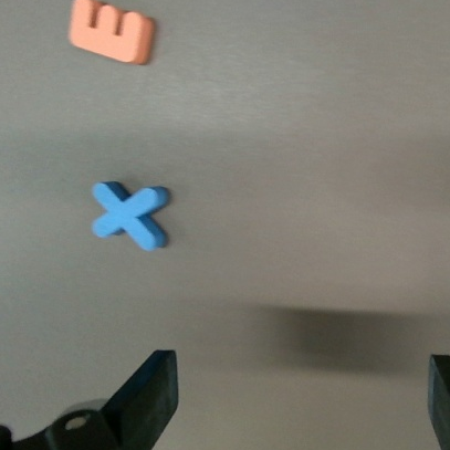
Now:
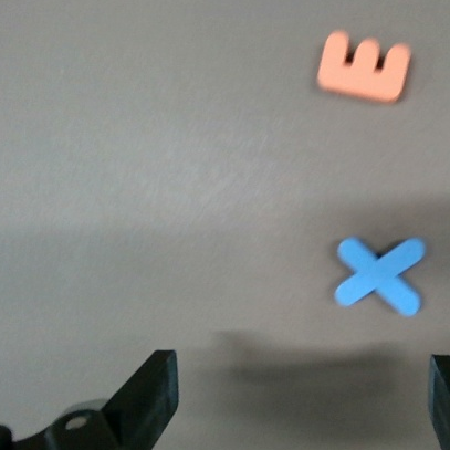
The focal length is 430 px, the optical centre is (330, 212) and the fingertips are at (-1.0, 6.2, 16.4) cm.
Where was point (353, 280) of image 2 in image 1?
[105, 217]
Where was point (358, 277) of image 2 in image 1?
[109, 216]
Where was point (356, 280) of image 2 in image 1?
[107, 218]
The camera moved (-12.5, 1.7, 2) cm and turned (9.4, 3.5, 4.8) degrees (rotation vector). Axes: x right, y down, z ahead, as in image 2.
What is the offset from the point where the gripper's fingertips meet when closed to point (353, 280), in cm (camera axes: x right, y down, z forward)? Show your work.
In image 1: (105, 217)
Lens distortion: small
Corrected for the turn = (105, 217) rotated by (-9.4, -3.5, -4.8) degrees = (70, 311)
Shift in x = 70 − 353 = -283 px
Pixels from centre = 70 − 330 = -260 px
Depth = (focal length × move right − pixels from centre × move ahead) ÷ shift = (430 × (-12.5) − (-260) × 2) ÷ (-283) = (-5375 − (-520)) ÷ (-283) = -4855 ÷ (-283) = 17.2 cm
Right of the camera = (x − centre x) × depth ÷ focal length = (353 − 330) × 17.2 ÷ 430 = 0.9 cm
Down from the camera = (y − centre y) × depth ÷ focal length = (280 − 212) × 17.2 ÷ 430 = 2.7 cm
From the fingertips = (right, down, depth) − fingertips = (0.9, 2.7, 17.2) − (-1.0, 6.2, 16.4) = (1.9, -3.5, 0.8) cm
Between the fingers? no
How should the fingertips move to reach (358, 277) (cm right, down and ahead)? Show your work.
In image 1: (109, 216)
Lens distortion: small
Corrected for the turn = (109, 216) rotated by (-9.4, -3.5, -4.8) degrees = (74, 309)
Shift in x = 74 − 358 = -284 px
Pixels from centre = 74 − 330 = -256 px
Depth = (focal length × move right − pixels from centre × move ahead) ÷ shift = (430 × (-12.5) − (-256) × 2) ÷ (-284) = (-5375 − (-512)) ÷ (-284) = -4863 ÷ (-284) = 17.1 cm
Right of the camera = (x − centre x) × depth ÷ focal length = (358 − 330) × 17.1 ÷ 430 = 1.1 cm
Down from the camera = (y − centre y) × depth ÷ focal length = (277 − 212) × 17.1 ÷ 430 = 2.6 cm
From the fingertips = (right, down, depth) − fingertips = (1.1, 2.6, 17.1) − (-1.0, 6.2, 16.4) = (2.1, -3.6, 0.7) cm
Between the fingers? no
